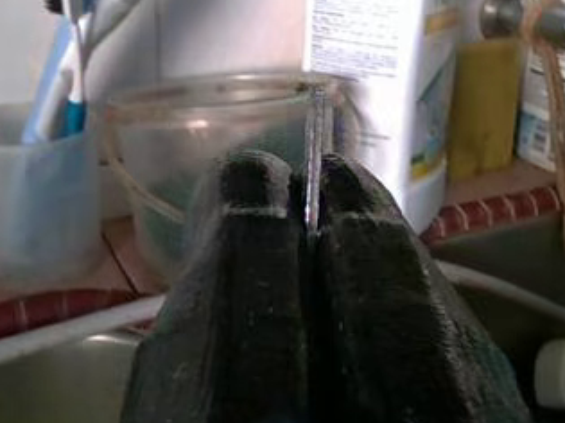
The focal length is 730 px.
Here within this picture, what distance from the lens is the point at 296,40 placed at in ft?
1.436

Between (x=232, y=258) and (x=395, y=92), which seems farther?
(x=395, y=92)

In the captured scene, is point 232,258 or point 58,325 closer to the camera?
point 232,258

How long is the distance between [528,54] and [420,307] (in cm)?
47.1

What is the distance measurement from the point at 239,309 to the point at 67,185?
288 millimetres

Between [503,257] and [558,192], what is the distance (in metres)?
0.066

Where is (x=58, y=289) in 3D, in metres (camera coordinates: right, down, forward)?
(-0.110, 0.038, 0.354)

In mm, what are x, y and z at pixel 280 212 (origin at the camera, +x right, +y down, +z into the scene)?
(0, 0, 80)

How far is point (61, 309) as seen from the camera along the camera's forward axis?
344 mm

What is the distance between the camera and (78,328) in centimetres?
33.3

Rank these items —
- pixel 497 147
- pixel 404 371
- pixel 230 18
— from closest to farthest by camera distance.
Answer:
pixel 404 371 → pixel 230 18 → pixel 497 147

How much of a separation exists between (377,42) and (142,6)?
0.131 metres

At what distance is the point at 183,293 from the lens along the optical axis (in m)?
0.071

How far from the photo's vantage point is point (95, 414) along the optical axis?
35.2 centimetres

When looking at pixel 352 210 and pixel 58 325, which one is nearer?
pixel 352 210

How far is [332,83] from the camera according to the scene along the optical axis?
37.6cm

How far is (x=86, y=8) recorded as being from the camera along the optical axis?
29.6 cm

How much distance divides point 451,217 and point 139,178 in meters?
0.214

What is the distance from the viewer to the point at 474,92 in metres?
0.481

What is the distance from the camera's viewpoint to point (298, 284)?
0.071 metres

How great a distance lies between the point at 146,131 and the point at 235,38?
0.429 feet

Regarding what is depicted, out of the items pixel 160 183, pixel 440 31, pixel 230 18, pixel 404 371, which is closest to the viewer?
pixel 404 371

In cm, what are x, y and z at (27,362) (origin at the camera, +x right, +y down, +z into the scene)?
(-11.5, 6.8, 32.8)
